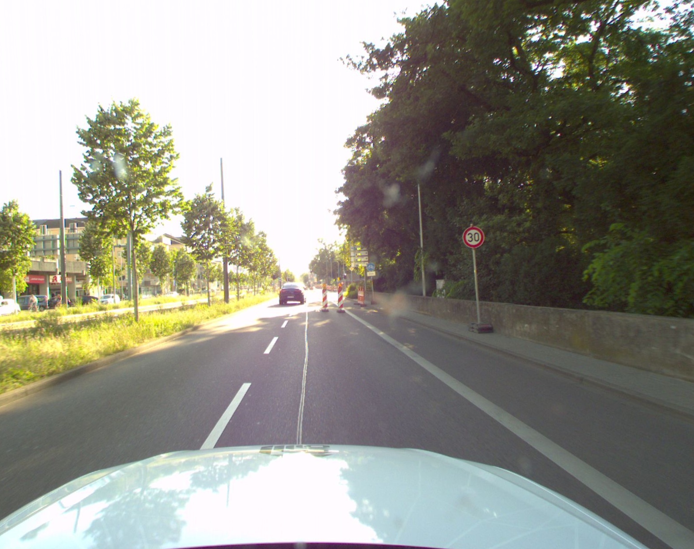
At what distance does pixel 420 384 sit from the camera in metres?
6.68

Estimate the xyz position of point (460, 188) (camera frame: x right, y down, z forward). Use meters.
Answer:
(4.48, -3.44, 18.51)

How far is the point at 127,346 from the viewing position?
9.65m

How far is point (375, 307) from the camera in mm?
28228

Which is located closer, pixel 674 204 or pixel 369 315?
pixel 674 204

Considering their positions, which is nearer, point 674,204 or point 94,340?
point 674,204

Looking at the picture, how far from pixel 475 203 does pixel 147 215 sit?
10.8 meters

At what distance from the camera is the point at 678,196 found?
7.64 metres

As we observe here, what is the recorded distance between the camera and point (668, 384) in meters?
6.26

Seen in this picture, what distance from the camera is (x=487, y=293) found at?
50.4 feet

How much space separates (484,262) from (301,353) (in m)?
7.76

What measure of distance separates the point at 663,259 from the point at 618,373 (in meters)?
2.30

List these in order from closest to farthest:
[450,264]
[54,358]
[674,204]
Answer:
[54,358], [674,204], [450,264]

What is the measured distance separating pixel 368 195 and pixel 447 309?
11.6 m

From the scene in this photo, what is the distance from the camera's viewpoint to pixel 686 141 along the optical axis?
776 cm

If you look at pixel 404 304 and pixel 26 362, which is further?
pixel 404 304

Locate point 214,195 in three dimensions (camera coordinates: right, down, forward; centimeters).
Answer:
(-740, -429, 2292)

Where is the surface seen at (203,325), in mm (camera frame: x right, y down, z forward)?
(-5505, 1926, 15639)

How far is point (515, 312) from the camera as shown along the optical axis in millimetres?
11085

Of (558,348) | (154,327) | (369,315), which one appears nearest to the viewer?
(558,348)

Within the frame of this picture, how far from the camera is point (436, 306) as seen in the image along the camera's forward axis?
17590mm

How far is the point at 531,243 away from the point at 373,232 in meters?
13.4

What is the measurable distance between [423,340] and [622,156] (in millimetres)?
6039
